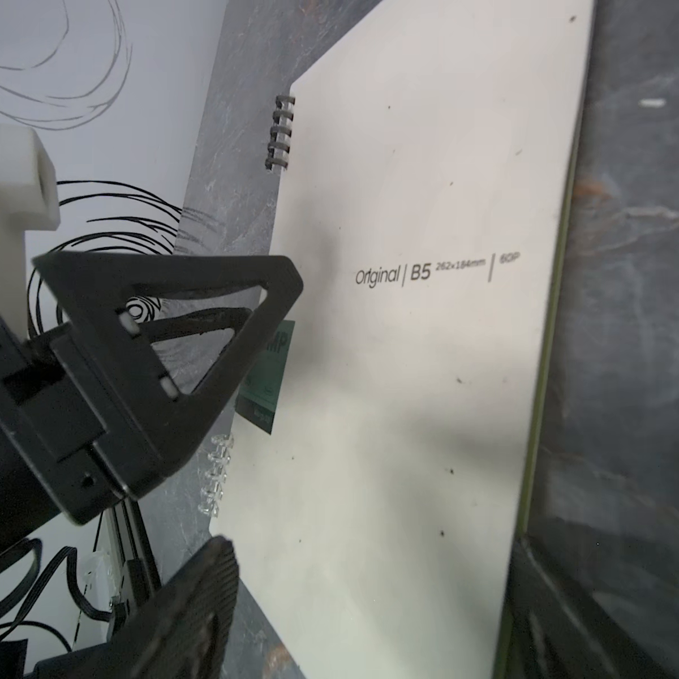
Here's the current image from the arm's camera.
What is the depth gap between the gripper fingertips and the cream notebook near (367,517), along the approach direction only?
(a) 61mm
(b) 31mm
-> (b)
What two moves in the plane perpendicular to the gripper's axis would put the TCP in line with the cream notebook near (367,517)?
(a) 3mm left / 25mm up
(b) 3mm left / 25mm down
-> (b)
